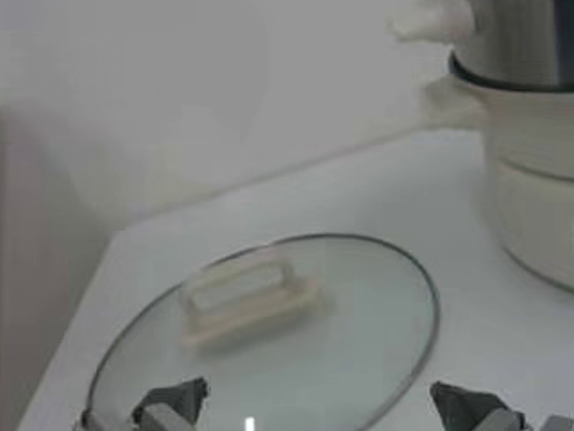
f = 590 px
From the camera's point of view, which is nearer: the cover seen at <261, 337> or the point at <215, 414>?
Answer:
the point at <215, 414>
Which lies at the greater depth: the point at <329, 181> or the point at <442, 126>?
Answer:
the point at <329, 181>
For this photo, is the point at <435, 324> or the point at <147, 145> closer to the camera?
Answer:
the point at <435, 324>
The point at <90, 36> and the point at <124, 372>: which one is nearer to the camera?
Answer:
the point at <124, 372>
If you stretched a string from the point at <329, 181> straight to the point at <147, 145>, how long would it be? A rough figure will do. Spell it out.
Answer:
twenty-three centimetres
